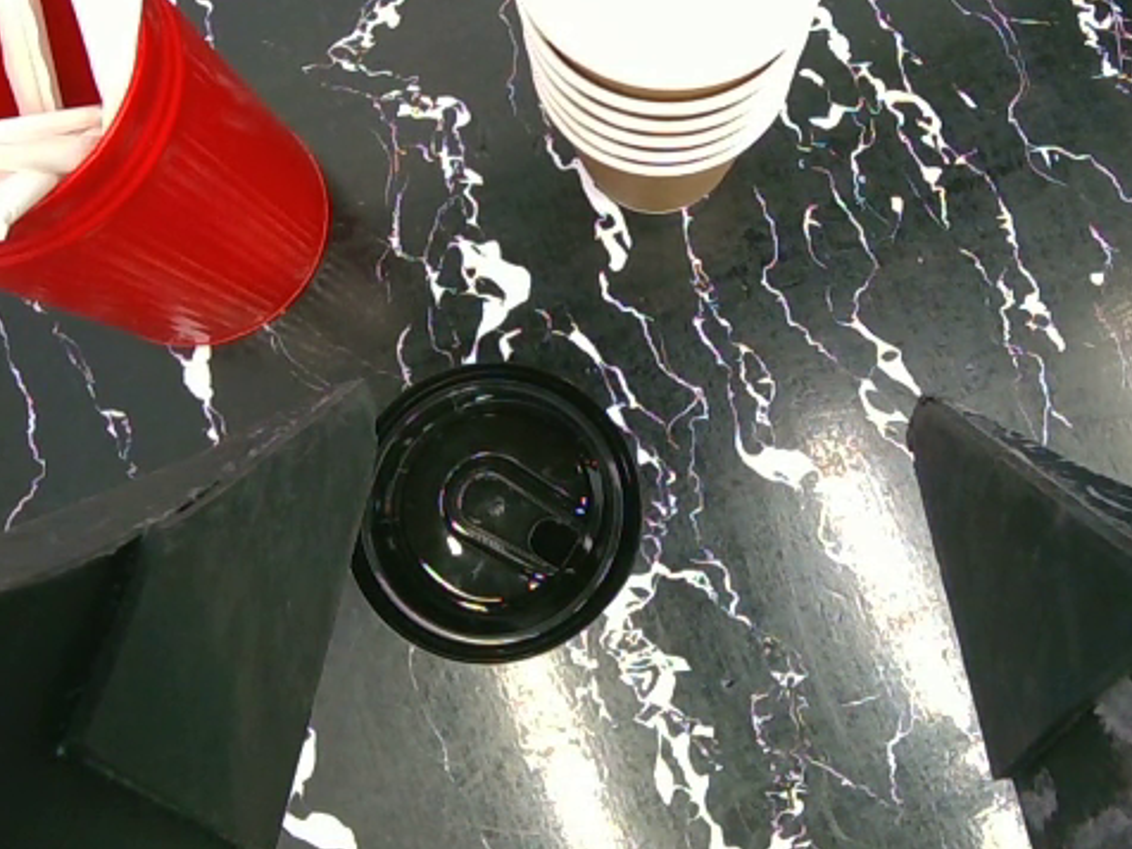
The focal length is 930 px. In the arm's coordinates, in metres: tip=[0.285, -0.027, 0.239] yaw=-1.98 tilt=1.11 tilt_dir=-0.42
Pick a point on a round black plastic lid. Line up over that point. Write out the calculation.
Round black plastic lid: at (500, 531)
Spot straight below the gripper: (643, 484)
Error right in the picture ≈ -0.045 m
Error up in the picture ≈ -0.019 m
Picture right, in the arm's axes = (cos(yaw), sin(yaw)) = (cos(-1.98), sin(-1.98)) = (-0.398, -0.917)
Picture up, in the arm's axes = (-sin(yaw), cos(yaw)) = (0.917, -0.398)
Move = error right * picture right + error up * picture up = -0.045 * (-0.398, -0.917) + (-0.019) * (0.917, -0.398) = (0.000, 0.049) m
New position = tip + move = (0.285, -0.027) + (0.000, 0.049) = (0.285, 0.022) m
Distance to move = sqrt(0.000^2 + 0.049^2) = 0.049 m
Lined up before the move (within 0.02 m)? 0.049 >= 0.02, so no
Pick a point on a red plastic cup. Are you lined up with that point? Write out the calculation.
Red plastic cup: at (184, 234)
Spot straight below the gripper: (643, 484)
Error right in the picture ≈ -0.145 m
Error up in the picture ≈ 0.070 m
Picture right, in the arm's axes = (cos(yaw), sin(yaw)) = (cos(-1.98), sin(-1.98)) = (-0.398, -0.917)
Picture up, in the arm's axes = (-sin(yaw), cos(yaw)) = (0.917, -0.398)
Move = error right * picture right + error up * picture up = -0.145 * (-0.398, -0.917) + 0.070 * (0.917, -0.398) = (0.122, 0.105) m
New position = tip + move = (0.285, -0.027) + (0.122, 0.105) = (0.407, 0.078) m
Distance to move = sqrt(0.122^2 + 0.105^2) = 0.161 m
Lined up (within 0.02 m)? 0.161 >= 0.02, so no
